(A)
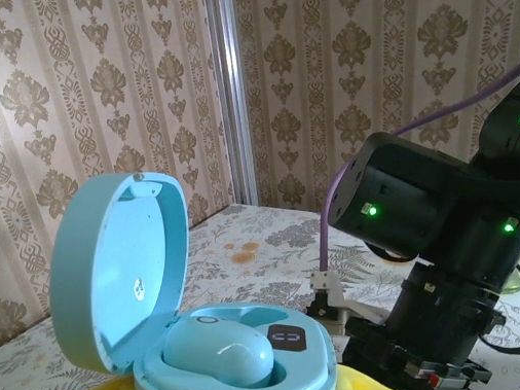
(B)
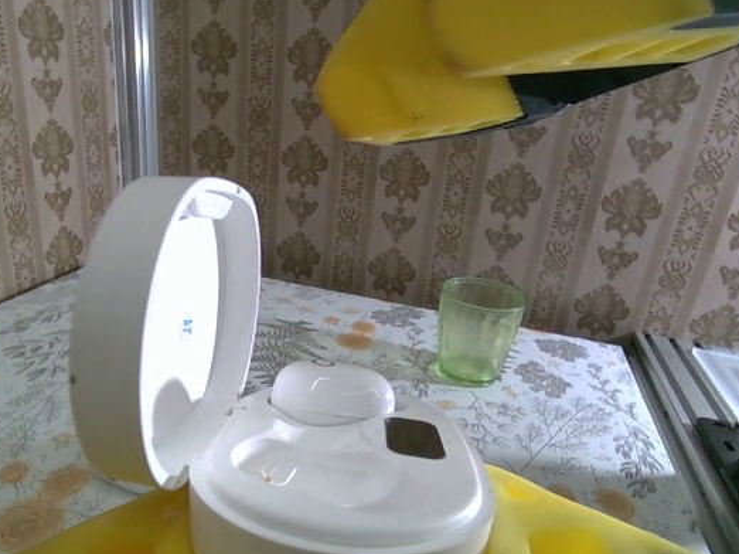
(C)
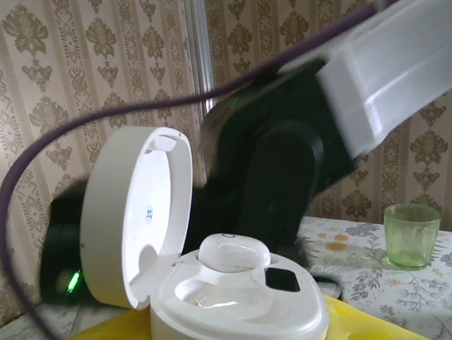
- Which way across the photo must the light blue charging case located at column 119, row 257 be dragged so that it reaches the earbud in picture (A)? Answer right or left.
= right
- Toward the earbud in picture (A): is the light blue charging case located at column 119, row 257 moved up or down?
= down
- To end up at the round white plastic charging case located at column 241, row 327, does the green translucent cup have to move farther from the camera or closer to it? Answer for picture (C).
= closer
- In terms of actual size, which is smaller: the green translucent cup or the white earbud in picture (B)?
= white earbud
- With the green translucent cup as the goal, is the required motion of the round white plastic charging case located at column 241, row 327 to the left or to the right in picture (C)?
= right
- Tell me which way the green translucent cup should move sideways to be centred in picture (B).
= left
